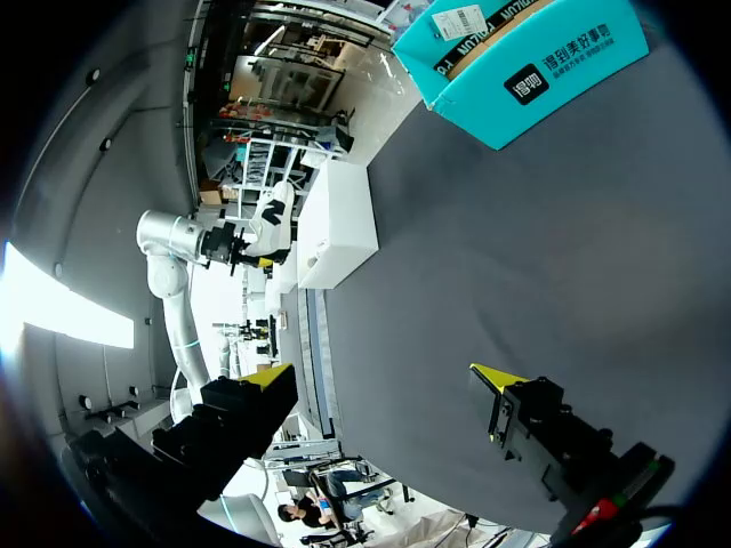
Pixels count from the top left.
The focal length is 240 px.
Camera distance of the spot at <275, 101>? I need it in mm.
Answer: 2572 millimeters
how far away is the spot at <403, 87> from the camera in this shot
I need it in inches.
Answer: 75.3 inches
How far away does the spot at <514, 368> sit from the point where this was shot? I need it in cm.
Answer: 30.0 centimeters
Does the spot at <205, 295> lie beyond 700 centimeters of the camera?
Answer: No
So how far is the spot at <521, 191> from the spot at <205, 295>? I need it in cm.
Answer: 516.0 centimeters
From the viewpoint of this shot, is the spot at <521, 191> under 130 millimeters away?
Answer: No
